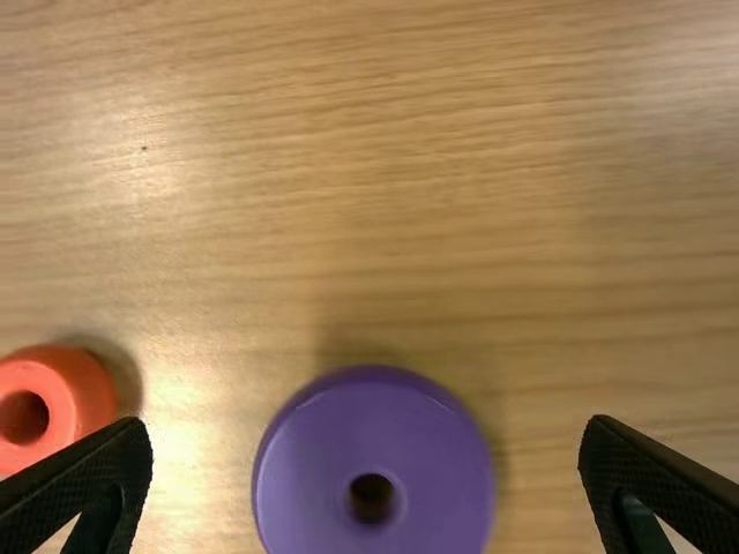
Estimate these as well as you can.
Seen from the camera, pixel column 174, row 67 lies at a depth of 16.1 cm.
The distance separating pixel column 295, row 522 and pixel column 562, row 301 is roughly 11.1 cm.
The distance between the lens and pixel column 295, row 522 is 13.1 cm.
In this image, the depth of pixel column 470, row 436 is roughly 13.2 cm.
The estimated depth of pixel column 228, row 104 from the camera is 15.9 cm.
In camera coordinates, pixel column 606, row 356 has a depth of 15.2 cm.
